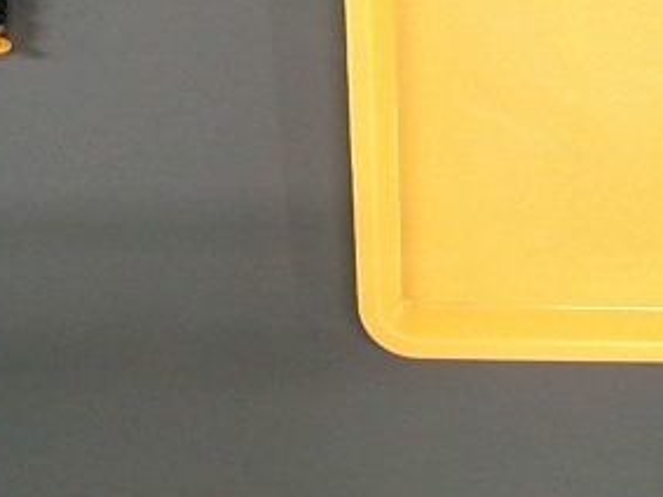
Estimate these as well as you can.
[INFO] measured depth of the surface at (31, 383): 26.7in
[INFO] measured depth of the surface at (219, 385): 25.8in
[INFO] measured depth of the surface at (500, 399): 24.6in
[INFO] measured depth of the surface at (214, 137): 23.3in
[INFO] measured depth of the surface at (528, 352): 22.9in
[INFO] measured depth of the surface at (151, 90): 23.1in
